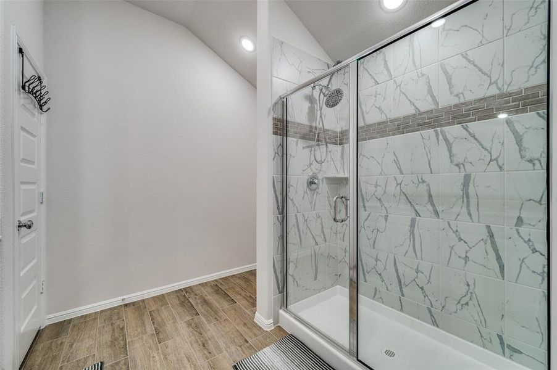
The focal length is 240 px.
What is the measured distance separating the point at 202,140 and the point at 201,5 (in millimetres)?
1277

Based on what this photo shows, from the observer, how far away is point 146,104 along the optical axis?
7.48 ft

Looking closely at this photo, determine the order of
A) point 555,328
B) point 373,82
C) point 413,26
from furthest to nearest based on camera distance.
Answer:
point 373,82
point 413,26
point 555,328

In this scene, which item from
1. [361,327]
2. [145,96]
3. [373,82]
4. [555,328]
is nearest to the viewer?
[555,328]

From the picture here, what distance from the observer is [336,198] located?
1823mm

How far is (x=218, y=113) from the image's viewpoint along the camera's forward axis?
2.74 metres

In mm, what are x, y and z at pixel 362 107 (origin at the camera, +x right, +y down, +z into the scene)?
(545, -504, 1537)

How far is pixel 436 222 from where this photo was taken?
5.37ft

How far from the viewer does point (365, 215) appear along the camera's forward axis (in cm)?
159

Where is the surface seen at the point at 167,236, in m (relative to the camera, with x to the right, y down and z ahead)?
(-1.13, 0.52, 2.40)

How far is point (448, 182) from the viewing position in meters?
1.57

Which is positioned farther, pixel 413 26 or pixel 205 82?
pixel 205 82

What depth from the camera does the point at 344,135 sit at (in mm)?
1723

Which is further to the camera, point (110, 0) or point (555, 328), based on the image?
point (110, 0)

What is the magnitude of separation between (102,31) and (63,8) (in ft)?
0.85

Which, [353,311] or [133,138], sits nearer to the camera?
[353,311]

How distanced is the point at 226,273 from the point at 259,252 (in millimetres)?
1140

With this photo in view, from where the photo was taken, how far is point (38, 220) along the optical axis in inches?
67.6

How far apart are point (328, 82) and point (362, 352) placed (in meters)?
1.75

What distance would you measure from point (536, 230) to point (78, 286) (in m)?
3.17

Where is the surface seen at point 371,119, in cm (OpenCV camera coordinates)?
(74, -52, 188)

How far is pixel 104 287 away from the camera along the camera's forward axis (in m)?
2.09

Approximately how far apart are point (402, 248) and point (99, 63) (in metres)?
2.96
